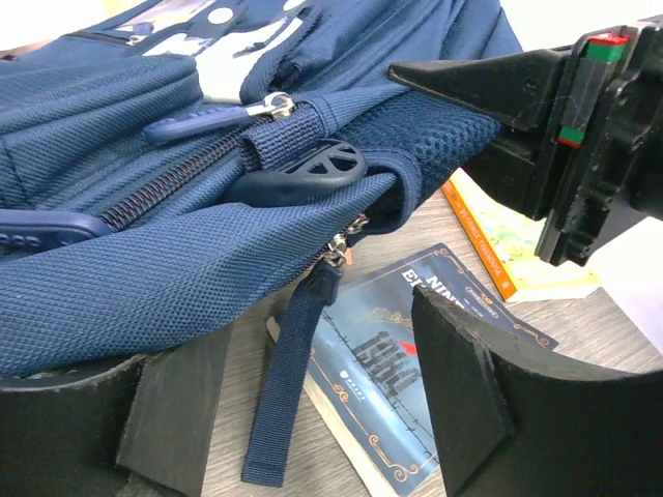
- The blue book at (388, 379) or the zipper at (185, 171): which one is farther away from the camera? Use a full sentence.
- Out of the blue book at (388, 379) and the zipper at (185, 171), the one further from the camera is the blue book.
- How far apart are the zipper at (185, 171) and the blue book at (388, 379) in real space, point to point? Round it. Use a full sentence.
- The distance separating the zipper at (185, 171) and the blue book at (388, 379) is roughly 23 centimeters.
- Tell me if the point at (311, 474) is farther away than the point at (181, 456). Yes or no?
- yes
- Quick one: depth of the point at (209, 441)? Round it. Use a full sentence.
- Seen from the camera, the point at (209, 441) lies at a depth of 12 centimeters.
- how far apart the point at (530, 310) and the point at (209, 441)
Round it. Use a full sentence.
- The vector from the point at (530, 310) to the point at (209, 441) has a length of 39 centimeters.
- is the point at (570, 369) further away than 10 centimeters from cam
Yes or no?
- no
